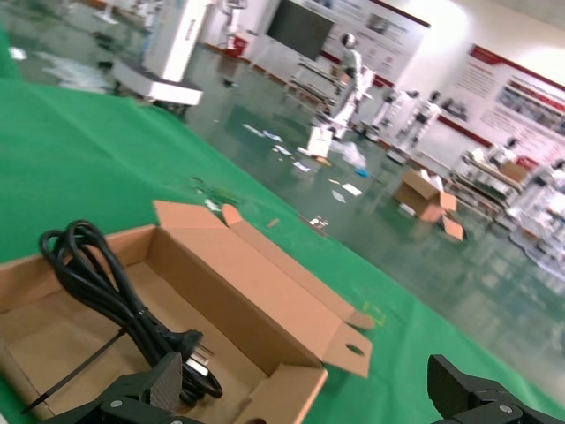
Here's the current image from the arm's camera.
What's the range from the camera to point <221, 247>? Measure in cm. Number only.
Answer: 44.9
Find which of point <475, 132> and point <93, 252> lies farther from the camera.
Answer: point <475, 132>
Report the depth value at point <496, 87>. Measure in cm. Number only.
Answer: 534.6
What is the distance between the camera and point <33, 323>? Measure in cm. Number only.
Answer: 28.4
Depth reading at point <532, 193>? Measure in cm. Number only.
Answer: 485.4
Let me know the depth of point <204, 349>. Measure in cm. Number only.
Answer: 32.0
